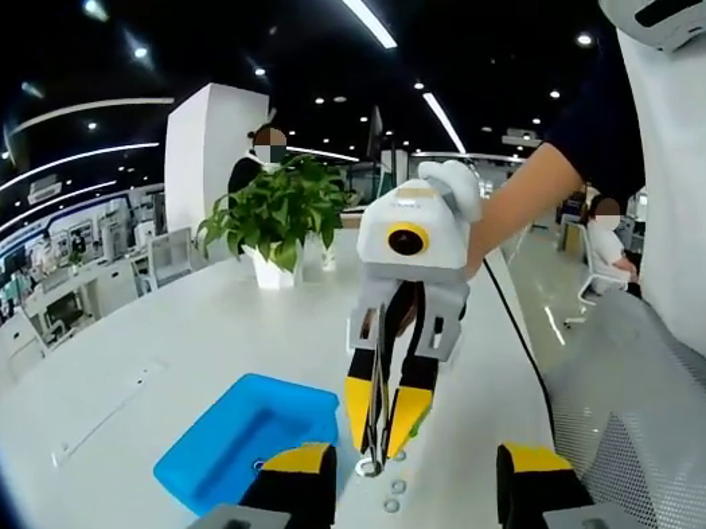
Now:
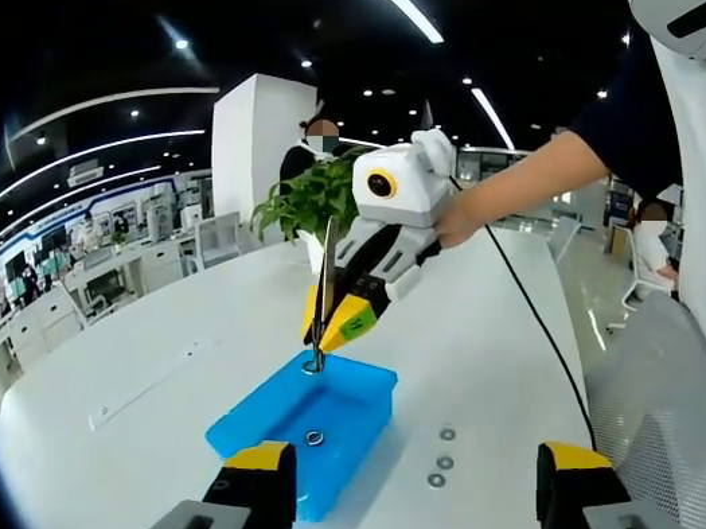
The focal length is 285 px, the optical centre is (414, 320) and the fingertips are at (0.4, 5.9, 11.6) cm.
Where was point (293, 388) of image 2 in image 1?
[238, 414]
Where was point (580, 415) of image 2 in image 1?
[544, 417]
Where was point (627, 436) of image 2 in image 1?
[595, 434]
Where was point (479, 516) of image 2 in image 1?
out of view
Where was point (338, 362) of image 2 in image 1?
[279, 386]
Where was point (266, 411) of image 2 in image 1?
[213, 440]
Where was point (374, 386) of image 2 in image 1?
[317, 409]
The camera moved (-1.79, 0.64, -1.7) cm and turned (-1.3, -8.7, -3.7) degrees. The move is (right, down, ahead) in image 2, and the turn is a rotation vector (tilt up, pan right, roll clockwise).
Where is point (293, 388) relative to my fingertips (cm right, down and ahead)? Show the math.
Same point in image 1: (238, 414)
Lens distortion: too large to triangulate
Depth ~ 29.4 cm
Right of the camera ~ -13.6 cm
Down from the camera ~ 7.6 cm
From the fingertips = (right, down, depth) - fingertips = (-13.6, 7.6, 29.4) - (0.4, 5.9, 11.6) = (-14.0, 1.7, 17.8) cm
If I closed now, would that point be between the fingertips? no
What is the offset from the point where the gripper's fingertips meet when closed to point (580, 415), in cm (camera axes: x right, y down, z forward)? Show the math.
Same point in image 1: (544, 417)
Lens distortion: too large to triangulate
Depth ~ 28.5 cm
Right of the camera ~ 19.8 cm
Down from the camera ~ 11.3 cm
From the fingertips = (right, down, depth) - fingertips = (19.8, 11.3, 28.5) - (0.4, 5.9, 11.6) = (19.4, 5.4, 16.9) cm
If I closed now, would that point be between the fingertips? no
